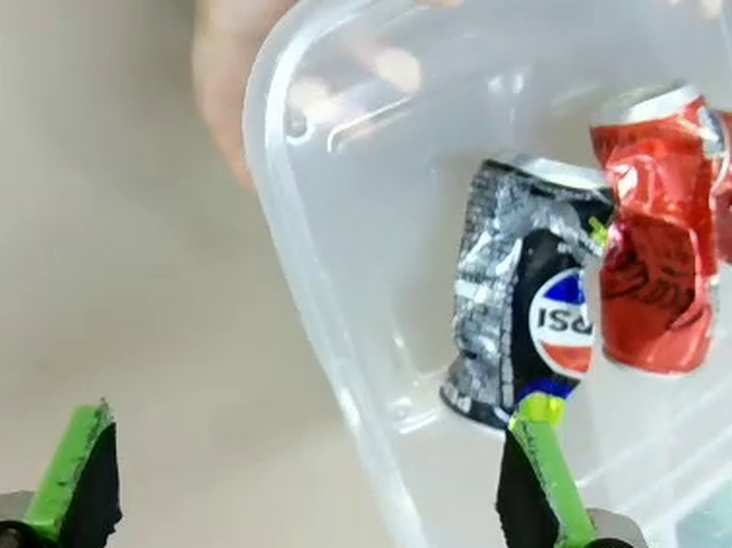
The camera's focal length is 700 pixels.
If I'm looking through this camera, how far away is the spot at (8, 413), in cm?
Estimated at 35.0 centimeters.
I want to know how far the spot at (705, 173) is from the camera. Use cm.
Roughly 27.7 centimeters from the viewpoint.
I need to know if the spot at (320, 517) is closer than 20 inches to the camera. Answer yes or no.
Yes.
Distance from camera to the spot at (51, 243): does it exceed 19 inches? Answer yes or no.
No.
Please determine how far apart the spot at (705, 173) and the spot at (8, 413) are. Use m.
Close to 0.371 meters.
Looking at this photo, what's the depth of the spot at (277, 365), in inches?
I'd say 15.7 inches.
